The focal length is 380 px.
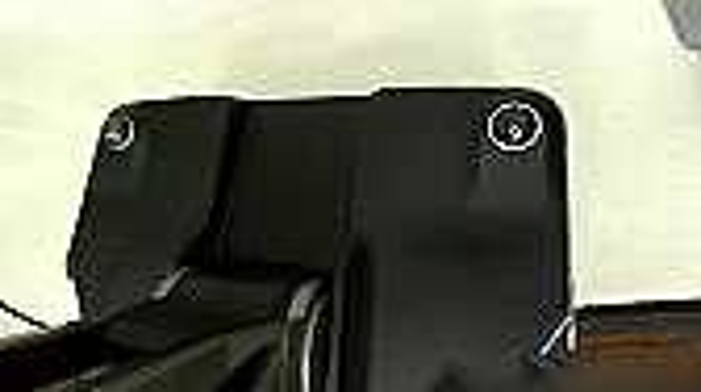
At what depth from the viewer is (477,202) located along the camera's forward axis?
0.404 m

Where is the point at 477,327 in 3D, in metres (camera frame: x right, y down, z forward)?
(0.130, 0.134, 0.381)

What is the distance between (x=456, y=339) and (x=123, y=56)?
39.73 inches

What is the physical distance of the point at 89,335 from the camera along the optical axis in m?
0.275

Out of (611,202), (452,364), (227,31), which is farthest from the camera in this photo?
(227,31)

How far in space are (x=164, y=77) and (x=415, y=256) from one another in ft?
2.603

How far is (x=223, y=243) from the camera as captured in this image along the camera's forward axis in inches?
19.62

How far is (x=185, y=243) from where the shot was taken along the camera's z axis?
1.580 feet

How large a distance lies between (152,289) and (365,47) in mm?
595

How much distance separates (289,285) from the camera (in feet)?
1.199

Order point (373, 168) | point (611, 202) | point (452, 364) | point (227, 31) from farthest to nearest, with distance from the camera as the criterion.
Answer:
point (227, 31), point (611, 202), point (373, 168), point (452, 364)

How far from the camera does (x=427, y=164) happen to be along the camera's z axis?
16.72 inches

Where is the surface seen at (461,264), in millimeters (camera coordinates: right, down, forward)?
(117, 73, 396)

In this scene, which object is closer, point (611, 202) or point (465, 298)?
point (465, 298)

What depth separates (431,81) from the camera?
29.01 inches

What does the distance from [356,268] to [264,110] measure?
28.3cm

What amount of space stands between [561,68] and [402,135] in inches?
16.84

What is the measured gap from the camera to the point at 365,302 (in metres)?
0.400

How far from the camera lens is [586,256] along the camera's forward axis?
0.618 meters

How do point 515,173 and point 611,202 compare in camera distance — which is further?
point 611,202

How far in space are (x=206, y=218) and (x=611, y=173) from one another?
639mm

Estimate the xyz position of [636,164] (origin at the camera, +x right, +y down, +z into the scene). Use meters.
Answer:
(0.472, -0.051, 0.618)

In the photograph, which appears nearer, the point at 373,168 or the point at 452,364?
the point at 452,364
